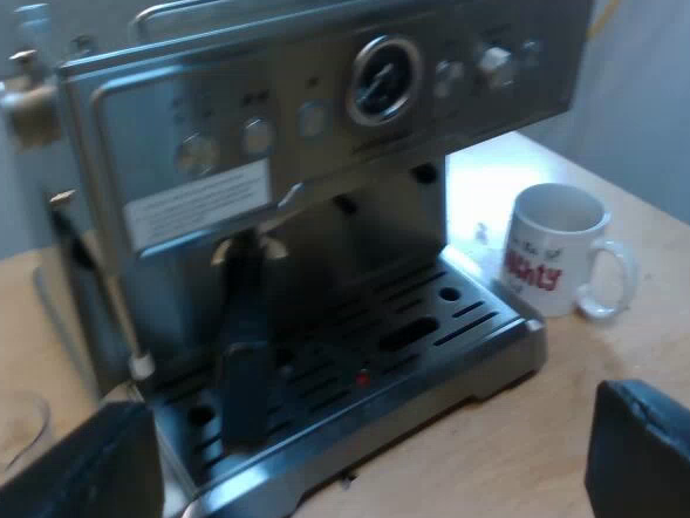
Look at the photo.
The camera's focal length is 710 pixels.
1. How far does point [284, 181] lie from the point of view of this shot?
Close to 13.9 inches.
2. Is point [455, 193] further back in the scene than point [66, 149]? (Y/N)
Y
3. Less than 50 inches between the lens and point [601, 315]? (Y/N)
Y
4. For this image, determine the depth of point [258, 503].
About 17.5 inches.
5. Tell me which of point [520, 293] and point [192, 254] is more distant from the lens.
Point [520, 293] is the more distant one.
